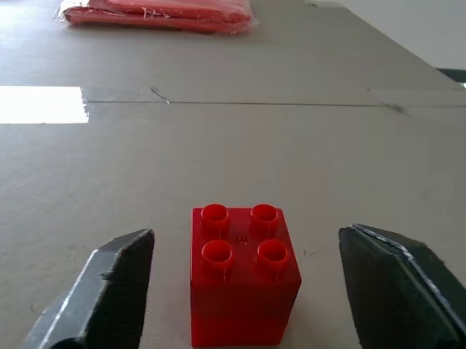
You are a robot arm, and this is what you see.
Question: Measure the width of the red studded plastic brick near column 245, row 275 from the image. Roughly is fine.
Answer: about 3 centimeters

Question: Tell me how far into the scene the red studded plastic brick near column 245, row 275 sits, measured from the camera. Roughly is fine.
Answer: about 10 centimeters

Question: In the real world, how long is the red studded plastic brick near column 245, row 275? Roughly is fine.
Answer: about 5 centimeters

